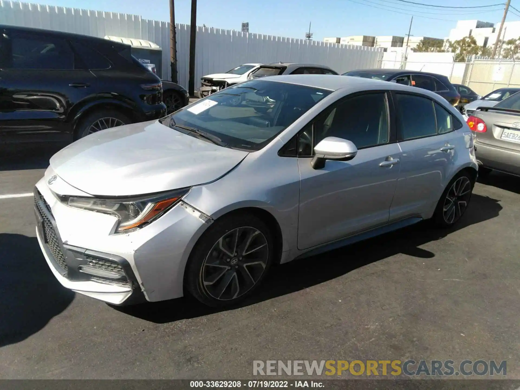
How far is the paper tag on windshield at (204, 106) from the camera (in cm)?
392.2
